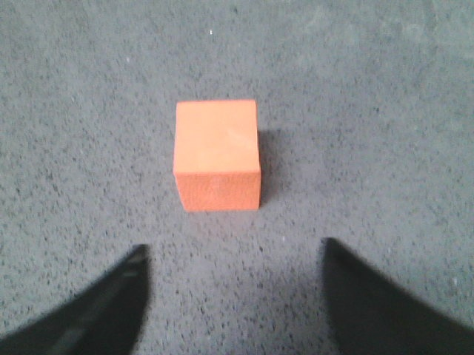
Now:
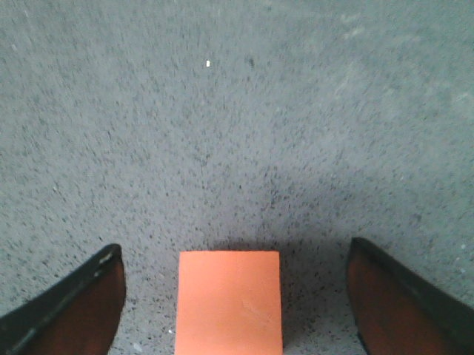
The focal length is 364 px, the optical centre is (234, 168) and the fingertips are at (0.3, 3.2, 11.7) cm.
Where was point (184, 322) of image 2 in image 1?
[180, 145]
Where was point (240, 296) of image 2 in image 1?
[224, 128]
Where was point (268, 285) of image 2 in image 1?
[247, 120]
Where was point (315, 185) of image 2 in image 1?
[290, 91]
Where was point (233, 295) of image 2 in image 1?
[219, 127]
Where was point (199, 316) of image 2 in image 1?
[192, 141]
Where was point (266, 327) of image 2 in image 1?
[245, 145]
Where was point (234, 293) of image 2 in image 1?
[220, 126]
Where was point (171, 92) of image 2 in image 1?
[169, 32]
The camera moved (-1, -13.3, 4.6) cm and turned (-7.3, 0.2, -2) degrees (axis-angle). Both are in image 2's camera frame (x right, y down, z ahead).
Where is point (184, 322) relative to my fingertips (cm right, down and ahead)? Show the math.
In image 1: (180, 145)
Lens distortion: small
Corrected for the turn = (180, 145) rotated by (7.3, -0.2, 2) degrees = (179, 96)
Parallax in y = 96 - 322 = -226 px
Pixels from centre = 96 - 168 = -72 px
Depth = (focal length * move down - pixels from centre * move ahead) / parallax = (364 * (-13.3) - (-72) * 4.6) / (-226) = (-4841.2 - (-331.2)) / (-226) = -4510 / (-226) = 20.0 cm
Right of the camera = (x - centre x) * depth / focal length = (184 - 234) * 20.0 / 364 = -2.7 cm
Down from the camera = (y - centre y) * depth / focal length = (322 - 168) * 20.0 / 364 = 8.5 cm
Offset = (right, down, depth) - fingertips = (-2.7, 8.5, 20.0) - (0.3, 3.2, 11.7) = (-3.0, 5.3, 8.3) cm
Would closing now pinch that exact spot? no
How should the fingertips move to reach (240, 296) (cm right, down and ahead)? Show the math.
In image 1: (224, 128)
Lens distortion: small
Corrected for the turn = (224, 128) rotated by (7.3, -0.2, 2) degrees = (225, 80)
Parallax in y = 80 - 296 = -216 px
Pixels from centre = 80 - 168 = -88 px
Depth = (focal length * move down - pixels from centre * move ahead) / parallax = (364 * (-13.3) - (-88) * 4.6) / (-216) = (-4841.2 - (-404.8)) / (-216) = -4436.4 / (-216) = 20.5 cm
Right of the camera = (x - centre x) * depth / focal length = (240 - 234) * 20.5 / 364 = 0.3 cm
Down from the camera = (y - centre y) * depth / focal length = (296 - 168) * 20.5 / 364 = 7.2 cm
Offset = (right, down, depth) - fingertips = (0.3, 7.2, 20.5) - (0.3, 3.2, 11.7) = (0.0, 4.0, 8.8) cm
Would closing now pinch that exact spot? no
